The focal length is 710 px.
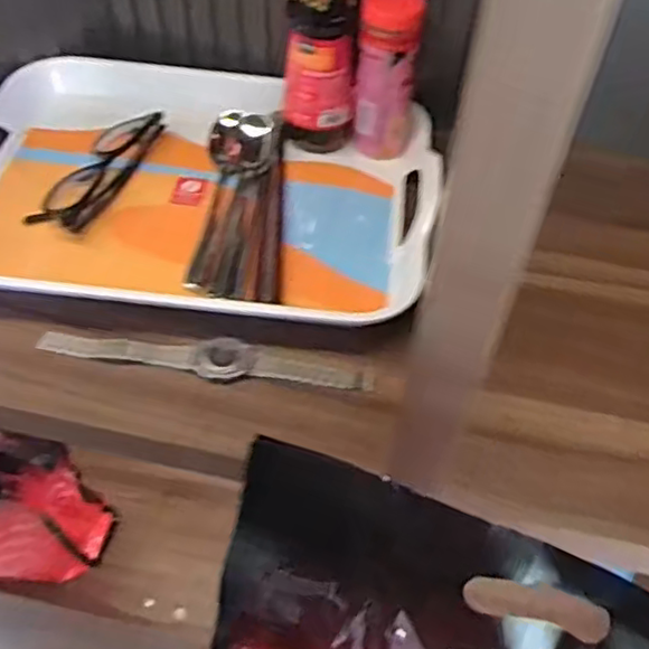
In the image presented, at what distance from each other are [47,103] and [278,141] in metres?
0.208

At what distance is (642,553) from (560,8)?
1.034 ft

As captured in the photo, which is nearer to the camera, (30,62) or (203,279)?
(203,279)

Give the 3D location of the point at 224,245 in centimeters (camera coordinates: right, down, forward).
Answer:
(-7.3, -5.8, 51.9)

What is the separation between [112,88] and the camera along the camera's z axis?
26.32 inches

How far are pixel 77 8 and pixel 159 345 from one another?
1.078 feet

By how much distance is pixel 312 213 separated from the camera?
0.708 meters

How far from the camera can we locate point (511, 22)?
197 mm

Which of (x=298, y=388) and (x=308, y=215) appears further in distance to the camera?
(x=308, y=215)

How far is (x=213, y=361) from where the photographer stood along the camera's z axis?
0.461 metres

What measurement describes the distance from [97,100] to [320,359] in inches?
14.24

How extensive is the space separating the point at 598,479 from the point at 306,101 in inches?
13.81

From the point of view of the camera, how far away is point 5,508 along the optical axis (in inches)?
26.19

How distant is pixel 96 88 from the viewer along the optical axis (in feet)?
2.155

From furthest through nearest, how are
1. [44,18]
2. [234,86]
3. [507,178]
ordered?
1. [234,86]
2. [44,18]
3. [507,178]

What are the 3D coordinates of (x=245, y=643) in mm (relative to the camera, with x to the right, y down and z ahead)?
(-33, 136, 308)

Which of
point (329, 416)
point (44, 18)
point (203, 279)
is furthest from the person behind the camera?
point (44, 18)

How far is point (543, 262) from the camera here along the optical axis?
1.791ft

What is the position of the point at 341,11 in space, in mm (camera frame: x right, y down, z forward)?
(13, -228, 512)

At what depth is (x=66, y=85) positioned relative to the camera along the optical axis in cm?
63.3

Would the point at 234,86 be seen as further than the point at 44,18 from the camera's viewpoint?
Yes

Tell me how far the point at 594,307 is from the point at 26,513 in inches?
21.05

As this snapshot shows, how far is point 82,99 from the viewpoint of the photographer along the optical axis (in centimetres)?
64.8
